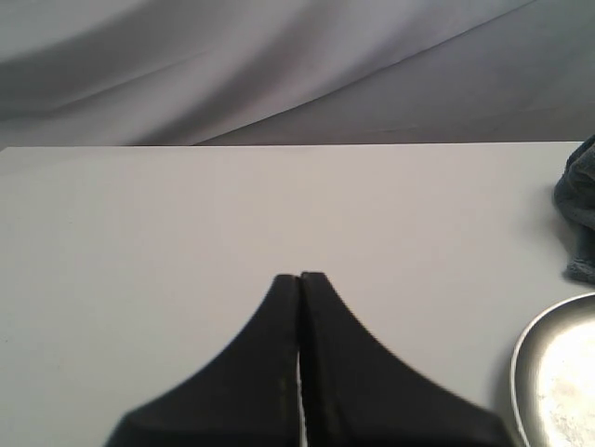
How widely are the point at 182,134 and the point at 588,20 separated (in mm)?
935

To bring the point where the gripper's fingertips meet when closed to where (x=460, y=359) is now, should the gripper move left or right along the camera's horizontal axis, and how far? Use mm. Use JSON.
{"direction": "right", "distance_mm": 117}

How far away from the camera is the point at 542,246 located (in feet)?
1.43

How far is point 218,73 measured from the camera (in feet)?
3.43

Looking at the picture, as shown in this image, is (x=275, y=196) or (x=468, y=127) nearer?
(x=275, y=196)

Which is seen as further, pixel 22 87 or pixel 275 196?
pixel 22 87

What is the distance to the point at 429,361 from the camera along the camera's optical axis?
0.33 m

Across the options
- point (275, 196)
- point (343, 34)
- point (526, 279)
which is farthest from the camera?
point (343, 34)

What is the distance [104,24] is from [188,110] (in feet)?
0.82

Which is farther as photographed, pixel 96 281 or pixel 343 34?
pixel 343 34

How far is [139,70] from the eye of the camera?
3.505ft

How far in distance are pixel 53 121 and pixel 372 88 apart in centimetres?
80.2

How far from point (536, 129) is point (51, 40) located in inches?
45.19

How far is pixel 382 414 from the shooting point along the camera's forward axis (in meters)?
0.06

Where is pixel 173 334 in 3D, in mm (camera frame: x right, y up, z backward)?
(-100, -107, -375)

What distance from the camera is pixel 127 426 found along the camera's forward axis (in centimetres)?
5.6

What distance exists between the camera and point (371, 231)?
47.8 centimetres

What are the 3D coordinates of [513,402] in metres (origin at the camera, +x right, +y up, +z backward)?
(0.136, -0.124, -0.288)

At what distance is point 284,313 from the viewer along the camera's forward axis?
94 mm

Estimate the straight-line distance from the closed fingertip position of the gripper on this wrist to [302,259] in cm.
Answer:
32.8

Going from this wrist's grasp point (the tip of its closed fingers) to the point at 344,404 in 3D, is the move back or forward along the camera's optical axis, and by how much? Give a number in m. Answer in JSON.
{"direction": "back", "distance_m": 0.061}

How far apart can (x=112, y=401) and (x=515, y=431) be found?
0.27 meters

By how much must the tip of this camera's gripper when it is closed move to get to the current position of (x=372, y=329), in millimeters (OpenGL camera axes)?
(59, -68, -244)

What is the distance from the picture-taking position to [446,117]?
1.09m

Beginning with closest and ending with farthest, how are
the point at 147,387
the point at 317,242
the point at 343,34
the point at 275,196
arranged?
the point at 147,387, the point at 317,242, the point at 275,196, the point at 343,34

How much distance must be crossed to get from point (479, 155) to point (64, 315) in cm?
52.3

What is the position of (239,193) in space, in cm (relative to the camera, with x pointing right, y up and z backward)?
(-7.1, 1.2, -57.2)
